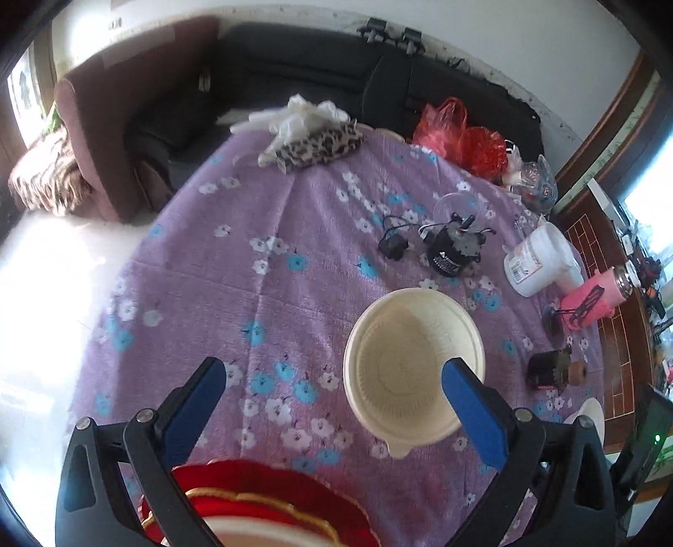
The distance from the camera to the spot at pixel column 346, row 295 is 28.2 cm.
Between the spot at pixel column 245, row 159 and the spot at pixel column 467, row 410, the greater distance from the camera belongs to the spot at pixel column 245, row 159.
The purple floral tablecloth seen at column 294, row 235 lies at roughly 30.4 cm from the camera.
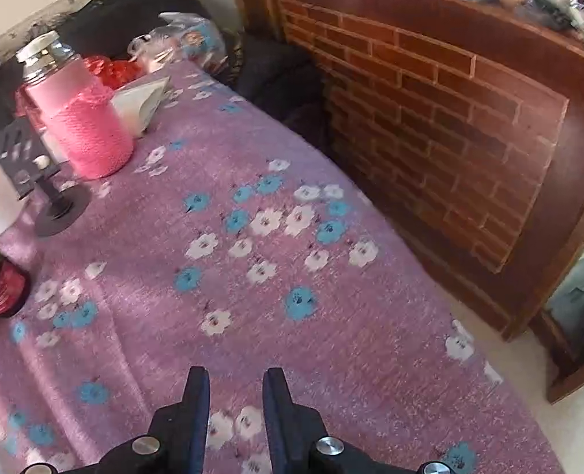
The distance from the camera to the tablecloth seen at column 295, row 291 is 24.1 cm.
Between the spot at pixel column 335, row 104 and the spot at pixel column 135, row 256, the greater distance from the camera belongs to the spot at pixel column 335, row 104.
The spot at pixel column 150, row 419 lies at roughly 19.1 cm from the camera.
